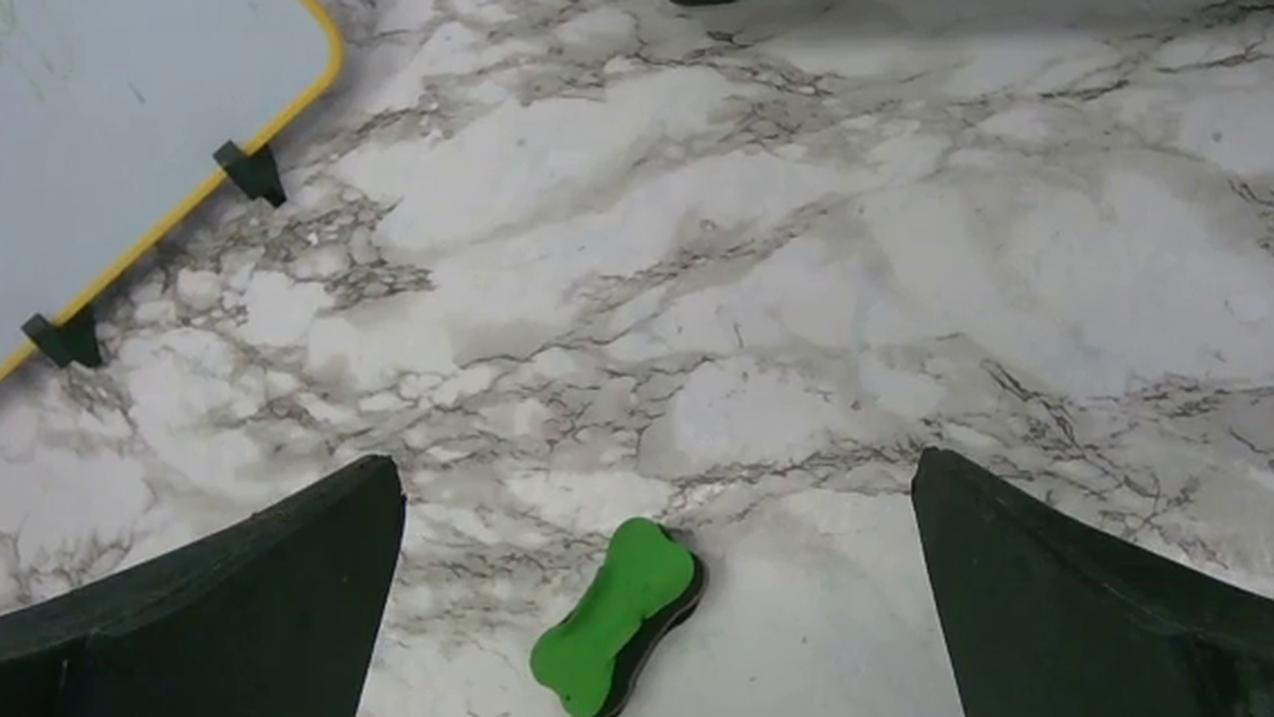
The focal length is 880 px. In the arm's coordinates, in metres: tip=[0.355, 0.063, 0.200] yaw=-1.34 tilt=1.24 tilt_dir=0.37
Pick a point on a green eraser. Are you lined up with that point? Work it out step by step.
Green eraser: pixel (648, 588)
Where the gripper would land, going straight down: (870, 574)
Gap right in the image ≈ -0.077 m
Gap up in the image ≈ -0.003 m
Image right, in the arm's axes = (cos(yaw), sin(yaw)) = (cos(-1.34), sin(-1.34)) = (0.229, -0.973)
Image up, in the arm's axes = (-sin(yaw), cos(yaw)) = (0.973, 0.229)
Move = gap right × image right + gap up × image up = -0.077 × (0.229, -0.973) + (-0.003) × (0.973, 0.229) = (-0.021, 0.074) m
New position = tip + move = (0.355, 0.063) + (-0.021, 0.074) = (0.334, 0.137) m
Distance to move = √((-0.021)² + 0.074²) = 0.077 m
Lined up (within 0.02 m)? 0.077 ≥ 0.02, so no
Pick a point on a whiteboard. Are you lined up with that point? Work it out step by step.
Whiteboard: pixel (139, 30)
Where the gripper would land, going straight down: (870, 574)
Gap right in the image ≈ -0.328 m
Gap up in the image ≈ 0.275 m
Image right, in the arm's axes = (cos(yaw), sin(yaw)) = (cos(-1.34), sin(-1.34)) = (0.229, -0.973)
Image up, in the arm's axes = (-sin(yaw), cos(yaw)) = (0.973, 0.229)
Move = gap right × image right + gap up × image up = -0.328 × (0.229, -0.973) + 0.275 × (0.973, 0.229) = (0.192, 0.382) m
New position = tip + move = (0.355, 0.063) + (0.192, 0.382) = (0.547, 0.445) m
Distance to move = √(0.192² + 0.382²) = 0.428 m
Lined up (within 0.02 m)? 0.428 ≥ 0.02, so no
